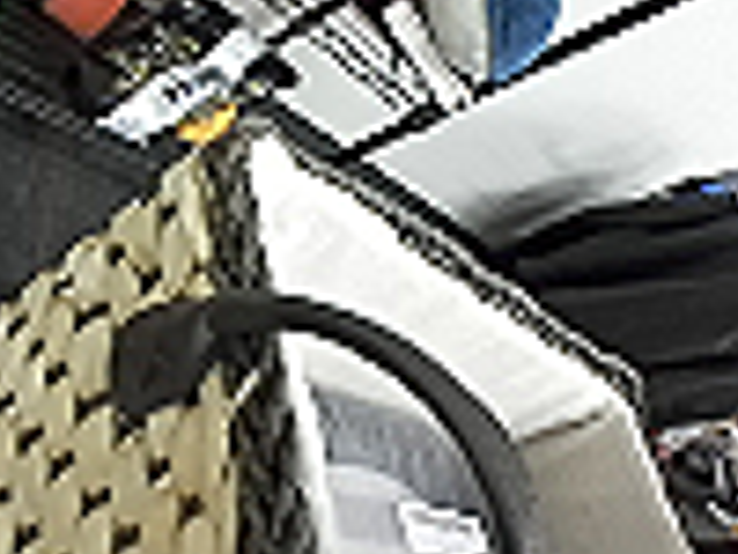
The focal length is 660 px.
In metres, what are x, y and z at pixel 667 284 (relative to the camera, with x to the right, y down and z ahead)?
(0.695, 0.018, 1.525)

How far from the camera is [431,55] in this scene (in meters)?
0.87

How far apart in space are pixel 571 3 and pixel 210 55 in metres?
0.79

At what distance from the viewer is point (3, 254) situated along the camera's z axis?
3.384 feet

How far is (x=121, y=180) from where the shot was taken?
1.25 m

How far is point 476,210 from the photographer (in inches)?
81.32

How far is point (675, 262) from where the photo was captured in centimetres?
156.5

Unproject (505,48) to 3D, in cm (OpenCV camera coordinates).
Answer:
(16.5, -27.6, 80.8)

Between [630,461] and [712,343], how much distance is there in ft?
3.72

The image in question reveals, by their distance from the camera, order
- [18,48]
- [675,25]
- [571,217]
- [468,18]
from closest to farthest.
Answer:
[468,18] < [18,48] < [675,25] < [571,217]

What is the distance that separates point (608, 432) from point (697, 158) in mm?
1628

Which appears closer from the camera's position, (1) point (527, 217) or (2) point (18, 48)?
(2) point (18, 48)

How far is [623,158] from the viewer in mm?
1825

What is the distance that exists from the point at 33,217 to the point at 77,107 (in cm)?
24.6

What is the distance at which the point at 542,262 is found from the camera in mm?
1761

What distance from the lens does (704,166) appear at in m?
1.86

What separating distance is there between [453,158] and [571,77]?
15.46 inches

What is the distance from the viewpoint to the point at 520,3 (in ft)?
2.63

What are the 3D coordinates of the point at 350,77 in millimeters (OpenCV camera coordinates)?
(-41, -447, 1509)

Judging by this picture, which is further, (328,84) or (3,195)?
(328,84)

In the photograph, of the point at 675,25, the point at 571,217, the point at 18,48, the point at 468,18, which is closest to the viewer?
the point at 468,18

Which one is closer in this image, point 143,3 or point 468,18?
point 468,18

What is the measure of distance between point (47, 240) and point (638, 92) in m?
1.31
